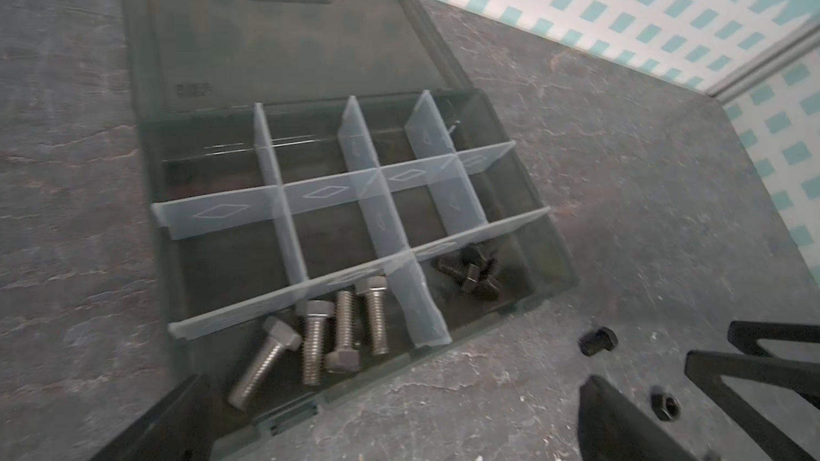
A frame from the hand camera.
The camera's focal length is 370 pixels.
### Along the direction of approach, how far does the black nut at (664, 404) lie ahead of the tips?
150 mm

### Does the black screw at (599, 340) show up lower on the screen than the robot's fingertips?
no

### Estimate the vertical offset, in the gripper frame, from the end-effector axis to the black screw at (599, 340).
down by 179 mm

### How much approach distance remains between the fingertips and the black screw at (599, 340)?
178 mm

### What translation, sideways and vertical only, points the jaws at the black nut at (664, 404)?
right by 248 mm and down by 223 mm

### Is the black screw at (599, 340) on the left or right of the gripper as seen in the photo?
right

